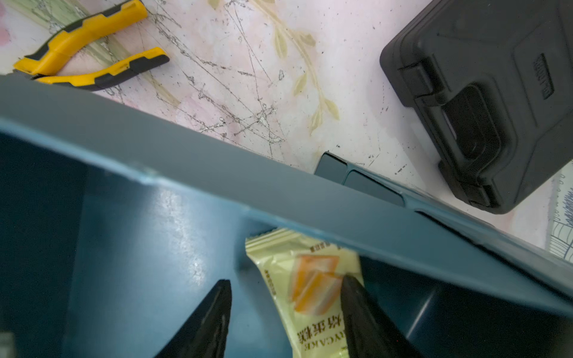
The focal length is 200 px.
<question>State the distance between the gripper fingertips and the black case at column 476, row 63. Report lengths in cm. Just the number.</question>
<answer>24.6</answer>
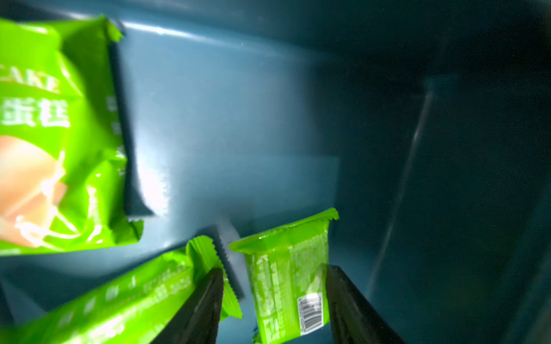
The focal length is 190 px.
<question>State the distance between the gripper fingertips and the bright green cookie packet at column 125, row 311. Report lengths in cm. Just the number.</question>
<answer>6.2</answer>
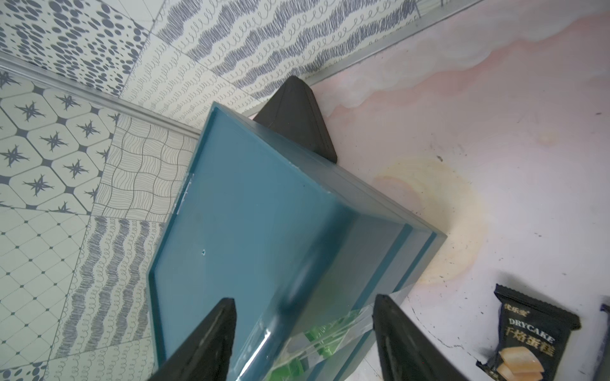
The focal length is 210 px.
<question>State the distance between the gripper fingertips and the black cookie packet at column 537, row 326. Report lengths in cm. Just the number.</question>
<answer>22.8</answer>
